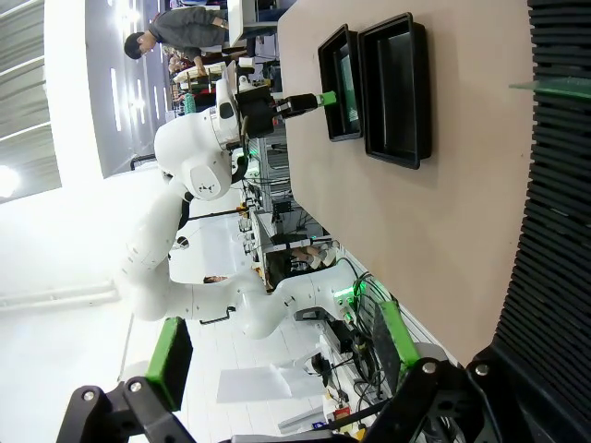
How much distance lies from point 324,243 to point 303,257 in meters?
0.24

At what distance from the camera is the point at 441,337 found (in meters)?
0.42

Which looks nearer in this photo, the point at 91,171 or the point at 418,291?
the point at 418,291

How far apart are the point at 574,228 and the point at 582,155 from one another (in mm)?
56

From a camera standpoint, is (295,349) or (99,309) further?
(99,309)

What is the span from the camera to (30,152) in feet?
10.24

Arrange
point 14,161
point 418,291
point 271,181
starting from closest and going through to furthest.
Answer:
1. point 418,291
2. point 271,181
3. point 14,161

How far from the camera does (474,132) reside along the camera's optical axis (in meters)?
0.31

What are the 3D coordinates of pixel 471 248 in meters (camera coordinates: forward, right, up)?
(0.348, 0.201, -0.023)

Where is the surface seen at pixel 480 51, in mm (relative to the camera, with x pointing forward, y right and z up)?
(266, 185, 178)

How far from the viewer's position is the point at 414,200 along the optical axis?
1.471ft

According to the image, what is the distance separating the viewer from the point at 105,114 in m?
3.75

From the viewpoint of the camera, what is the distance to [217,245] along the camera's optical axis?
281.6cm

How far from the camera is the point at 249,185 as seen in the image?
281.4 cm

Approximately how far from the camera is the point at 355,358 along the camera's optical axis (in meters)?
1.11

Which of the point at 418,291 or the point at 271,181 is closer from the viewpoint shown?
the point at 418,291

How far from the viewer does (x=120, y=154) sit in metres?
4.30

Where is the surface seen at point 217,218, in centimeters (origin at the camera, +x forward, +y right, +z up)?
(293.8, -70.2, 9.5)

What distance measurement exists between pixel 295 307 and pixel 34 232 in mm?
4206

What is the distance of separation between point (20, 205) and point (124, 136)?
74.73 inches

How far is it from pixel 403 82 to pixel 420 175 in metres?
0.13

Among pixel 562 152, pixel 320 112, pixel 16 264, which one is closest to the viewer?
pixel 562 152

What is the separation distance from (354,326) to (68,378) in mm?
3457
